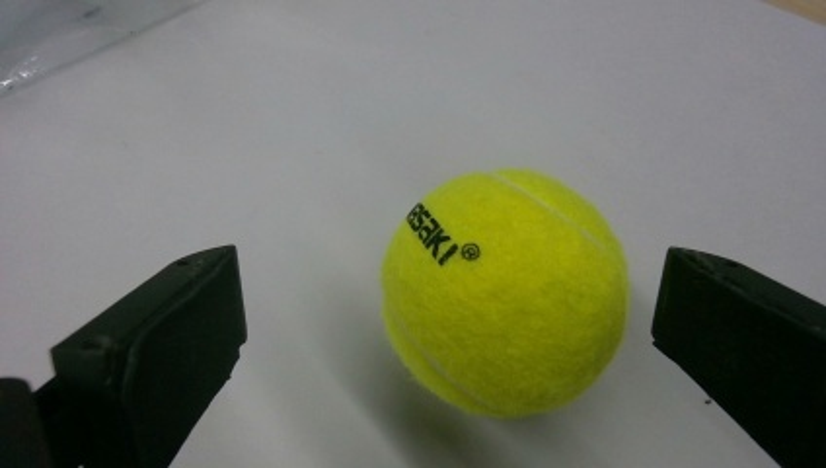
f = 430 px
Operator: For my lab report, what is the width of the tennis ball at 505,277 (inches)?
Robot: Roughly 2.3 in.
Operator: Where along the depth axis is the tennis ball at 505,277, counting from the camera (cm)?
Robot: Roughly 8.8 cm.
